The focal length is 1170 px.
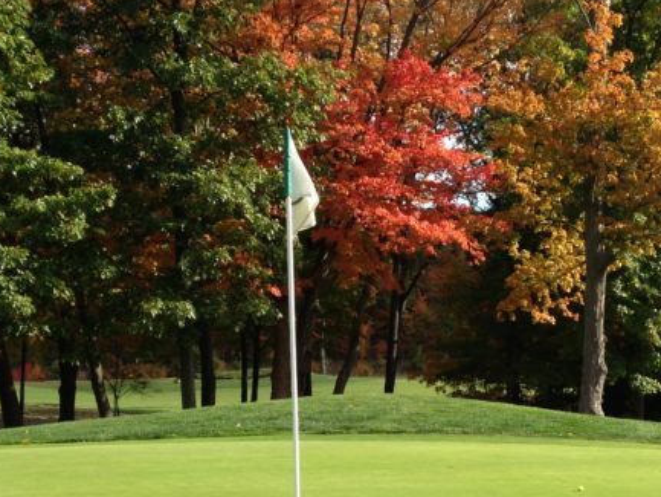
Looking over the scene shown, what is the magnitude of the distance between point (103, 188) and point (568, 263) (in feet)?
35.5

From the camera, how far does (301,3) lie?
92.5 feet

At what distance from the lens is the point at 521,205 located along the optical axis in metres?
26.2

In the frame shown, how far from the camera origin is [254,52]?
88.9 feet

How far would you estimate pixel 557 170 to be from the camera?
26581 mm

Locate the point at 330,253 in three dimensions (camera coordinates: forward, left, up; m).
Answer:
(29.64, -0.02, -0.12)

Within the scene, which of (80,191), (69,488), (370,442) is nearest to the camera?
(69,488)

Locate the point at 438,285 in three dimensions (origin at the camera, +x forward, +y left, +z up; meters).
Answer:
(36.77, -3.44, -1.16)

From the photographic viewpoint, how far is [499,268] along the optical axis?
113ft

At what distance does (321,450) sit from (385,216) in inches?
501

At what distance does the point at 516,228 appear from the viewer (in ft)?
106

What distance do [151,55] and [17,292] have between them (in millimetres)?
5846

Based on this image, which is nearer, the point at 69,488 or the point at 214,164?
the point at 69,488

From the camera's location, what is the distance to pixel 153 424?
1758 cm

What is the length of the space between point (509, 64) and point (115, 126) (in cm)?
1241

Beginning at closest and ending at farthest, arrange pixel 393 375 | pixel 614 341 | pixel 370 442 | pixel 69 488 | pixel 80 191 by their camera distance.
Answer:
pixel 69 488 < pixel 370 442 < pixel 80 191 < pixel 614 341 < pixel 393 375

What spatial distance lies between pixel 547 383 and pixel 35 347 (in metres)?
14.6

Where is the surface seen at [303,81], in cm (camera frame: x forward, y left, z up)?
(2527, 57, 356)

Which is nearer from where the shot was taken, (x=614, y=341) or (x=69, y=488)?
(x=69, y=488)

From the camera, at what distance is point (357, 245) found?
28.1m

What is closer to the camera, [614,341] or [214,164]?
[214,164]

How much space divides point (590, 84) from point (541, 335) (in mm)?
11012

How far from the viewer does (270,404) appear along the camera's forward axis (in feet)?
60.2
